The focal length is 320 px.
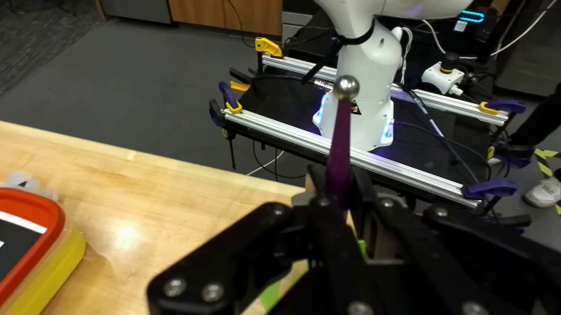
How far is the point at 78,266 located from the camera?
0.350 m

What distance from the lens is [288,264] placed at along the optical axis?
0.405 feet

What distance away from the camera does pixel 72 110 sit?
2014 mm

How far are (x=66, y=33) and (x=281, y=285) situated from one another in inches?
122.84

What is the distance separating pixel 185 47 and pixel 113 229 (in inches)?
94.21

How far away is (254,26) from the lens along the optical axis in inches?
97.67

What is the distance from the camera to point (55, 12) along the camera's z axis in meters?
2.877

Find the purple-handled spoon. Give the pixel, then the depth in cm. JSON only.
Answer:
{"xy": [339, 139], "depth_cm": 14.7}

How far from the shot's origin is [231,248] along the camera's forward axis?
99 mm

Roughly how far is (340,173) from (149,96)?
2.199 meters

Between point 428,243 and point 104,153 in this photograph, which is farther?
point 104,153

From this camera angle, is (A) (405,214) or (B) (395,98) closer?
(A) (405,214)

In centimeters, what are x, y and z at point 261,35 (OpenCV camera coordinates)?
(-14.9, -95.8, 252.3)

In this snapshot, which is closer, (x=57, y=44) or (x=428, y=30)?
(x=428, y=30)

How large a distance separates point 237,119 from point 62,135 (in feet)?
1.156

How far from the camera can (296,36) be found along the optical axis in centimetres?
98.1

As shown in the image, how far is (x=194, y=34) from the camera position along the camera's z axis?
2.640 meters

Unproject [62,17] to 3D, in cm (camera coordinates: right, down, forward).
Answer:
(-191.6, -122.8, 281.9)
